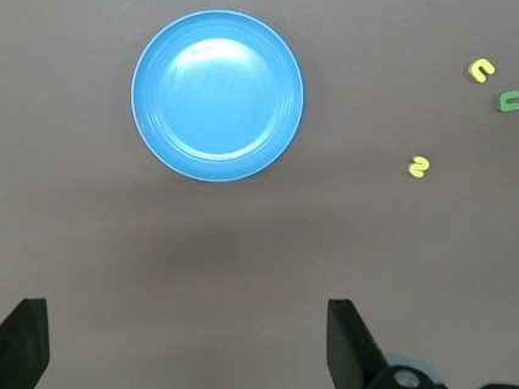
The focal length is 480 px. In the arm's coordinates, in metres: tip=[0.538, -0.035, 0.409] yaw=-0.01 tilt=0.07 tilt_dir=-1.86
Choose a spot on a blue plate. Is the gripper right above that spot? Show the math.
Blue plate: at (216, 77)
Going straight down, the gripper lands at: (216, 127)
Gap right in the picture ≈ 0.000 m
Gap up in the picture ≈ 0.058 m
Picture right, in the arm's axes = (cos(yaw), sin(yaw)) = (cos(-0.01), sin(-0.01)) = (1.000, -0.010)
Picture up, in the arm's axes = (-sin(yaw), cos(yaw)) = (0.010, 1.000)
Move = gap right × picture right + gap up × picture up = 0.000 × (1.000, -0.010) + 0.058 × (0.010, 1.000) = (0.001, 0.058) m
Goal = tip + move = (0.538, -0.035) + (0.001, 0.058) = (0.539, 0.023) m
Distance to move = √(0.001² + 0.058²) = 0.058 m
Lined up (within 0.02 m)? 0.058 ≥ 0.02, so no
